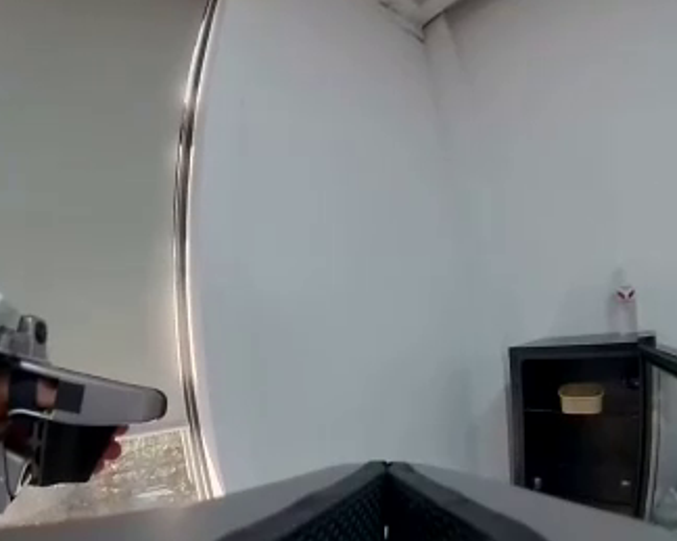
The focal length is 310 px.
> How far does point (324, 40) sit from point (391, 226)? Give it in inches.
My estimate is 30.1 inches.
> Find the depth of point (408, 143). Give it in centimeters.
Approximately 124.6 centimeters.
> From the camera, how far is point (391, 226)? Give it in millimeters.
1089 millimeters or so.
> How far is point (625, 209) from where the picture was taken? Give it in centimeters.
78.4 centimeters, roughly.
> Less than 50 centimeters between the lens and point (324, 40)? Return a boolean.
False
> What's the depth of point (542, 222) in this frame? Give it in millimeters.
Depth: 1029 millimeters.
